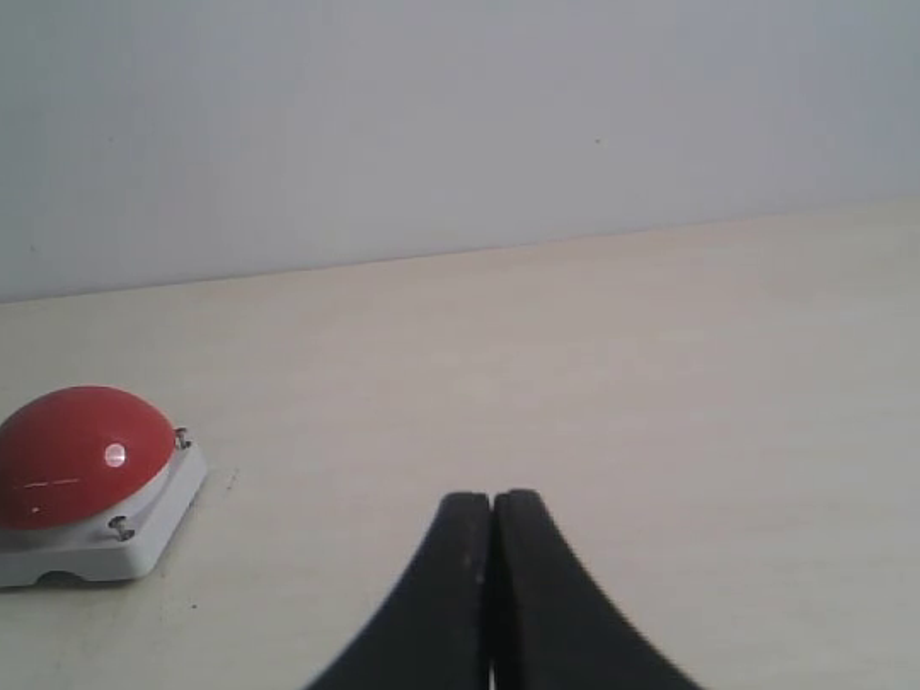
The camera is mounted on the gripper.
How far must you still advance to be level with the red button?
Around 24.6 cm
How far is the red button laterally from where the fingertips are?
18.3 cm to the left
